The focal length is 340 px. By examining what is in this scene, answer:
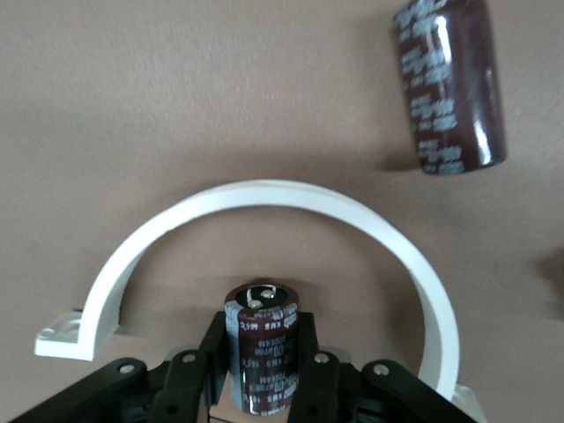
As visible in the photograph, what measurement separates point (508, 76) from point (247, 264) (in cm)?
13.7

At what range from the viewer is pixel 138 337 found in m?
0.169

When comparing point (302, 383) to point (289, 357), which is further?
point (289, 357)

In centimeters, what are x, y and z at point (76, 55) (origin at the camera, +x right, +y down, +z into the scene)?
(-8.6, -6.6, 14.0)

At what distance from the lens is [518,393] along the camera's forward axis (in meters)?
0.171

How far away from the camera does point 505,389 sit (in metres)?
0.170

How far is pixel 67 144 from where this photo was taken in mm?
148

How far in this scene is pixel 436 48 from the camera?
0.377 ft

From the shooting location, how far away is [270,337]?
134 millimetres

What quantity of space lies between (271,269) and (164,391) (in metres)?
0.075

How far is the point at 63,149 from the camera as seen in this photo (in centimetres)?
14.9

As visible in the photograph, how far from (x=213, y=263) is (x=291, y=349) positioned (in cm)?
5.2

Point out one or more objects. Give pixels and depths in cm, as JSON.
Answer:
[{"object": "electrolytic capacitor", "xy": [262, 346], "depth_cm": 13.4}]

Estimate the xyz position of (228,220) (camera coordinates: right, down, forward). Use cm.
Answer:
(-2.5, 0.2, 15.4)

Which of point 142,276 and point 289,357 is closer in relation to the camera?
point 289,357

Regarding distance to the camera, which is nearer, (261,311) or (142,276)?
(261,311)

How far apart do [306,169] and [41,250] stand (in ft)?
0.424

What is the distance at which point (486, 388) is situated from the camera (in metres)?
0.170
